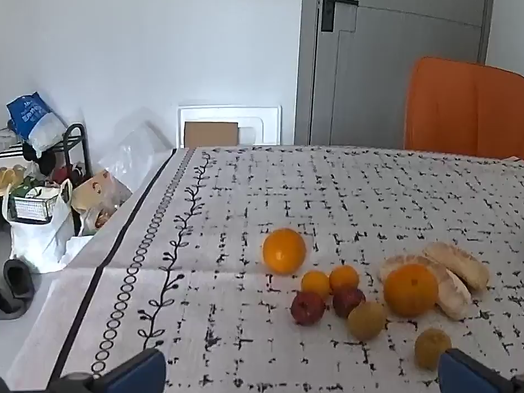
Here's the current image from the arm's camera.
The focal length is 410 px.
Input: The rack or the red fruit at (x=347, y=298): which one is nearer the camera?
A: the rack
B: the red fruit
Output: B
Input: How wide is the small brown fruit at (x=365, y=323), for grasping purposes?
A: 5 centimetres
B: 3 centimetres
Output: B
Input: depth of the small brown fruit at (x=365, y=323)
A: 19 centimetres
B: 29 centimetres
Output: B
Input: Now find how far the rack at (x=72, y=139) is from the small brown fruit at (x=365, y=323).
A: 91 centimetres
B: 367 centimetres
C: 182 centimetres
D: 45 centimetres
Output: C
